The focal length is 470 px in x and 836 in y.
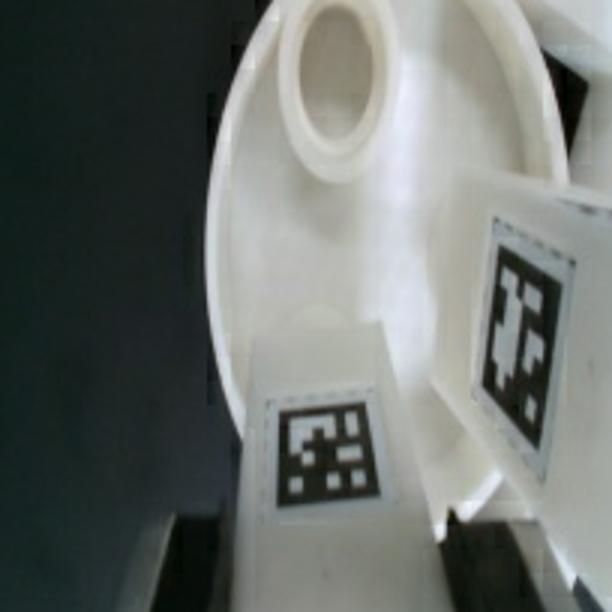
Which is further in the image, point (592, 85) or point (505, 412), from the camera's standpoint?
point (592, 85)

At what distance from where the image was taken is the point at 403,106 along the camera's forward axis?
14.7cm

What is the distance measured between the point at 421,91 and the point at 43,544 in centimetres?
16.4

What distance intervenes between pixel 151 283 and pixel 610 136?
0.15 metres

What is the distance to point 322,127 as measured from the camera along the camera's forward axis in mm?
150

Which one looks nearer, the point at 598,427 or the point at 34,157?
the point at 598,427

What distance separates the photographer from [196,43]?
0.508 feet

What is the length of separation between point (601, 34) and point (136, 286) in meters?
0.15

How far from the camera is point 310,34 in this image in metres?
0.15

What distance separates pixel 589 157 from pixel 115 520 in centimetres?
17.7

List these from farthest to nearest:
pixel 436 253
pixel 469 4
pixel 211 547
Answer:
pixel 436 253 → pixel 469 4 → pixel 211 547

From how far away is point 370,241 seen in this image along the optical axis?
6.06 inches

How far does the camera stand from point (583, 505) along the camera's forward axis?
87 mm

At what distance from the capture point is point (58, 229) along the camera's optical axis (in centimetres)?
16.3

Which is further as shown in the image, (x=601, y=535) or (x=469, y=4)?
(x=469, y=4)

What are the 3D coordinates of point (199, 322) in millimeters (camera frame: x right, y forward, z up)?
(-38, 168, -3)

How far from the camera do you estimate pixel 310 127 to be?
14.9 cm

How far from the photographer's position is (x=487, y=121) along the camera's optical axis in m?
0.15

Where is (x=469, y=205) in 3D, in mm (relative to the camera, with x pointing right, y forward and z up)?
(45, 132, 16)

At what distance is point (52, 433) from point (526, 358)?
158mm

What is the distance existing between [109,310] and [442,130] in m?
0.12

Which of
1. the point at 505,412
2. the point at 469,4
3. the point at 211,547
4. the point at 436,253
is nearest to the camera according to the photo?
the point at 211,547

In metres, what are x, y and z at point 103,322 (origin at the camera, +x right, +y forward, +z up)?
(-0.071, 0.168, -0.003)
